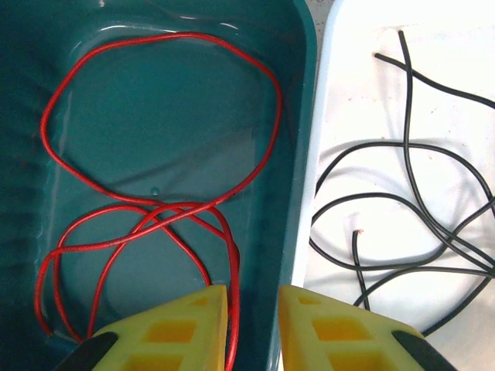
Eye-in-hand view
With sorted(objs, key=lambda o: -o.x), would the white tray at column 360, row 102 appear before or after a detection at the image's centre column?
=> before
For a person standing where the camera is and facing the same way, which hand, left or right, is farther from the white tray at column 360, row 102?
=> left
